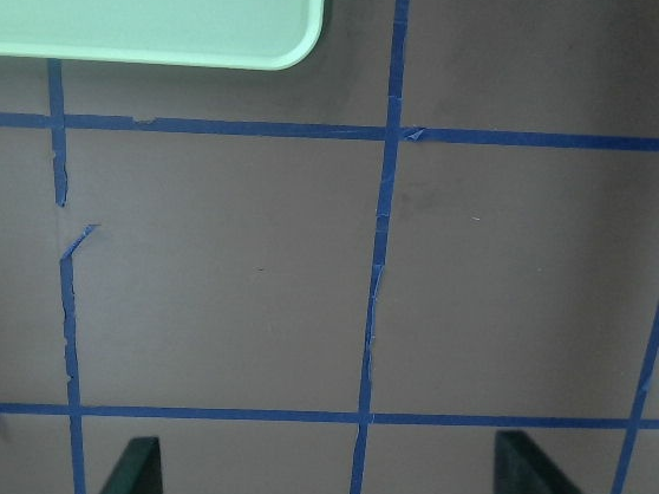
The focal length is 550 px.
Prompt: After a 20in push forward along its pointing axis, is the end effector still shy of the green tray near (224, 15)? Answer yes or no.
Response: No

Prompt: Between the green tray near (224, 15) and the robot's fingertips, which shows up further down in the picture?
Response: The robot's fingertips

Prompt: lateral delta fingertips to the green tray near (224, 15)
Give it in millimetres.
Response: Left 55mm

